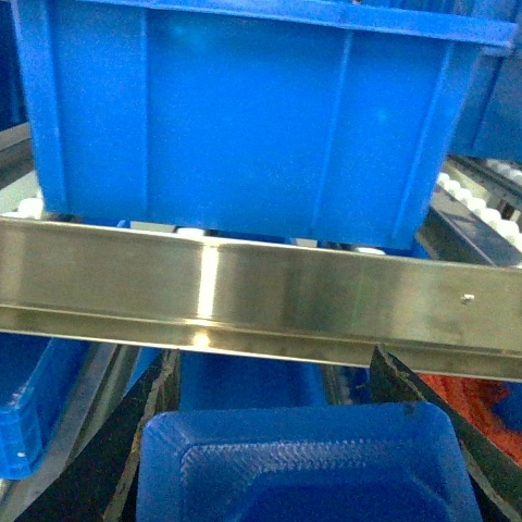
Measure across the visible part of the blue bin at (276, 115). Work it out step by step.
Real size ~ 29.4 cm
Edge pixels: (25, 92), (451, 132)
Size in the image = sqrt((451 - 25)**2 + (132 - 92)**2) = 428 px
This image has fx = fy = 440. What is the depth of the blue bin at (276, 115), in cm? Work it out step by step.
Distance = focal length * real size / size in the image = 440 * 29.4 / 428 = 30.2 cm
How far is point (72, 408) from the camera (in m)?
0.828
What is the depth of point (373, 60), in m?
0.283
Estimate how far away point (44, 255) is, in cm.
29.7
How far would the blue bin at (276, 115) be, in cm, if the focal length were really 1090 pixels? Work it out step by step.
Distance = focal length * real size / size in the image = 1090 * 29.4 / 428 = 74.9 cm
